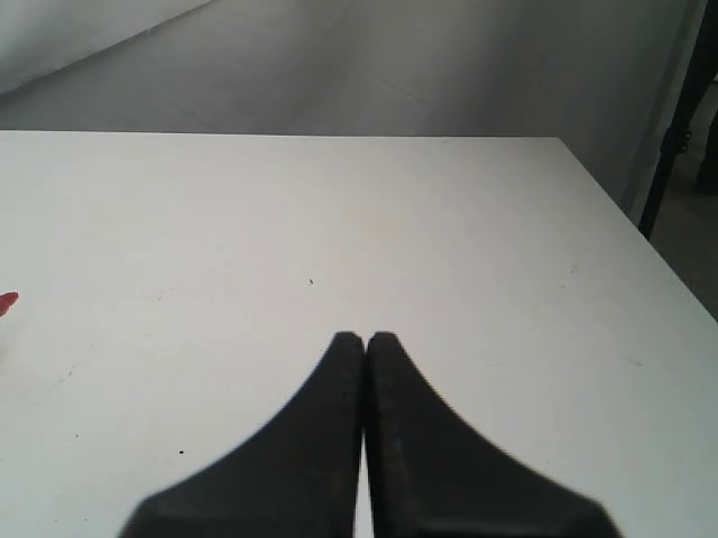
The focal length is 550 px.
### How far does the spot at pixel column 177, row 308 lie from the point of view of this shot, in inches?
Around 15.9 inches

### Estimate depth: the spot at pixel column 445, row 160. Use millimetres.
Around 632 millimetres

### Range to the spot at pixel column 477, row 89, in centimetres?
Around 87.2 centimetres

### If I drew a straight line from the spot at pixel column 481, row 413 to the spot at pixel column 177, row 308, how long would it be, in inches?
Around 8.8 inches

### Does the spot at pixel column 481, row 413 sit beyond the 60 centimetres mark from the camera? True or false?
False

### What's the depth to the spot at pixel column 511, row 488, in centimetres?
Around 6.0 centimetres

